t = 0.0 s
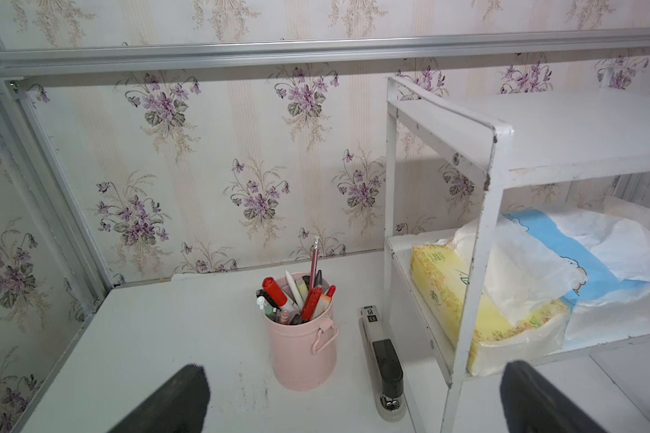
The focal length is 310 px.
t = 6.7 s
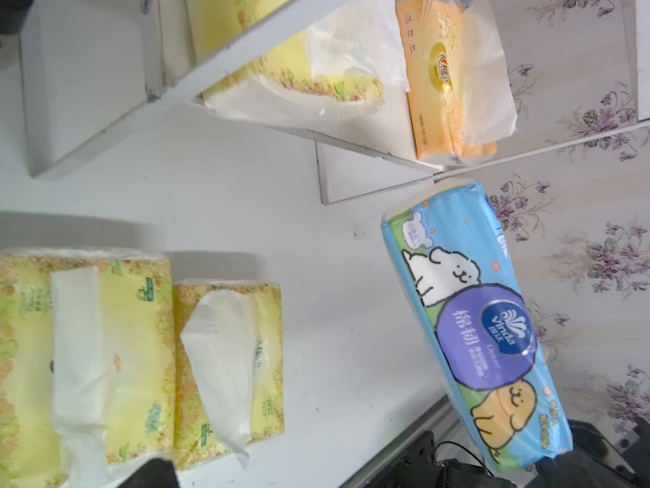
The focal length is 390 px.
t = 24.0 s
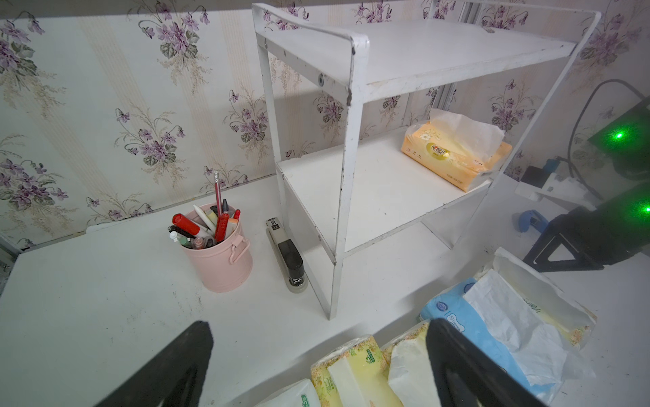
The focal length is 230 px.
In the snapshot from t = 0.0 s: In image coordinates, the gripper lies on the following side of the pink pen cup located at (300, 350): right.
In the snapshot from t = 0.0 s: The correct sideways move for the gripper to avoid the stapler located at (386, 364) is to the left.
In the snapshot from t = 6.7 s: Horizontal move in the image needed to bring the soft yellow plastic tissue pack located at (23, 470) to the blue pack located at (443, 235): right.
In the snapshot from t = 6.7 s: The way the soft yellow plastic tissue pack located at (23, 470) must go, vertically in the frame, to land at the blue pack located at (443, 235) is up.
